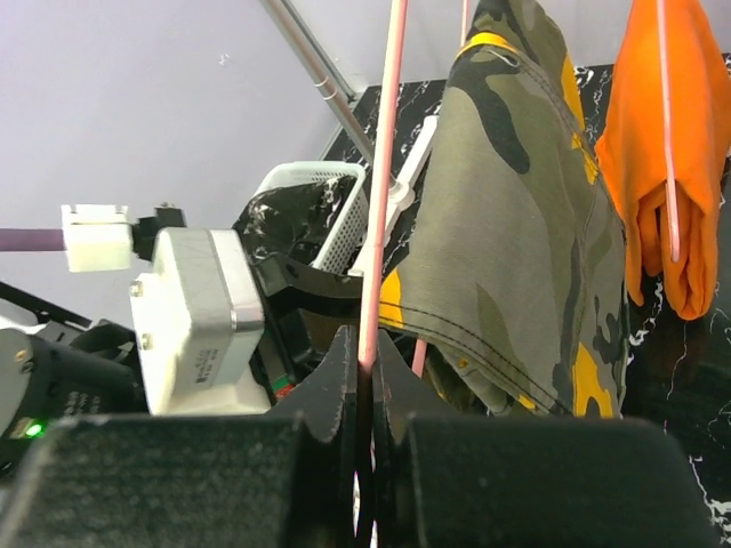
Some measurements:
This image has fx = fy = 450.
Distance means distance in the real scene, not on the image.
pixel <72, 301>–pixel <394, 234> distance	59 cm
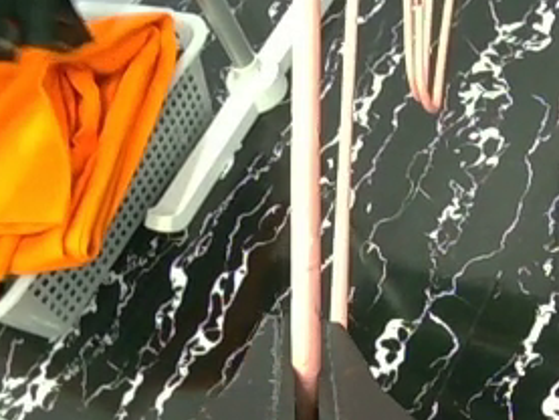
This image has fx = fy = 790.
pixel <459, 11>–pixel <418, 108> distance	13 cm
